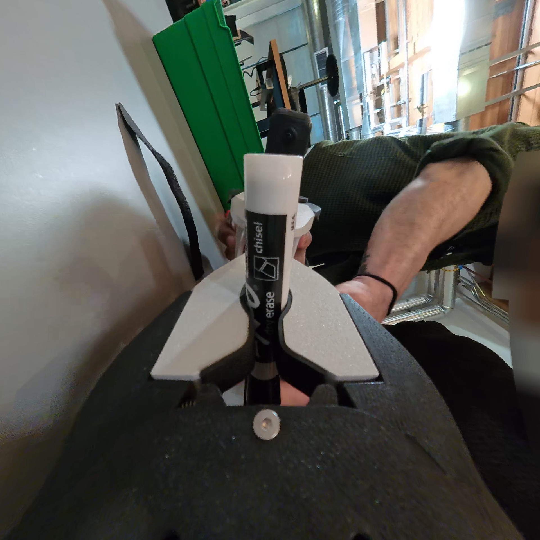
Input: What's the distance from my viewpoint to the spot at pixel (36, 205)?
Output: Somewhere near 92 millimeters.
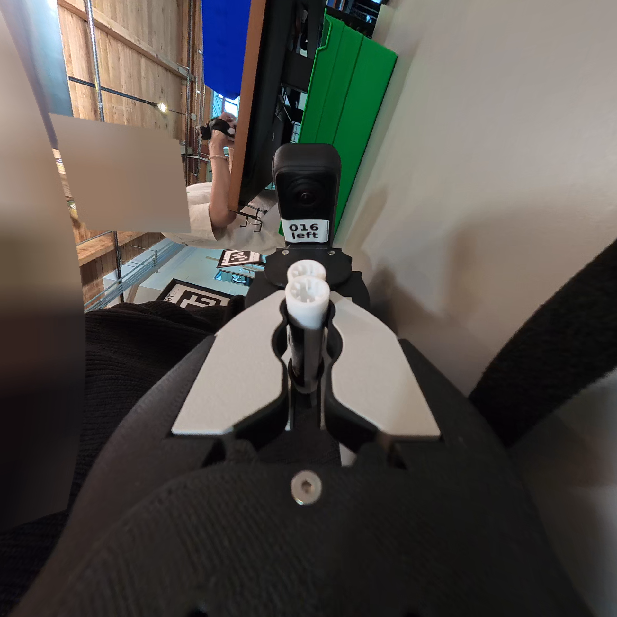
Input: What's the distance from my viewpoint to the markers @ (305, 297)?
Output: Somewhere near 113 millimeters.
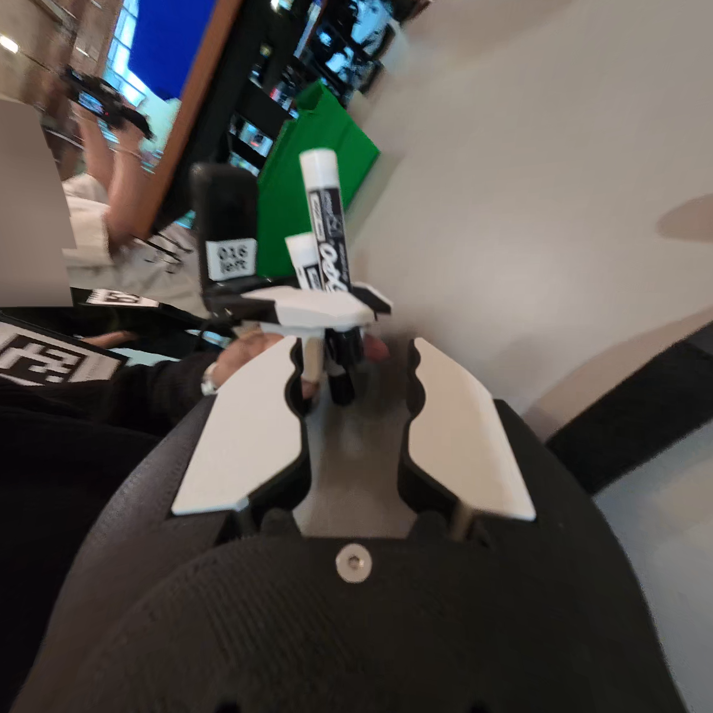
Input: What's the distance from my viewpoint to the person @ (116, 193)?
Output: Somewhere near 794 millimeters.
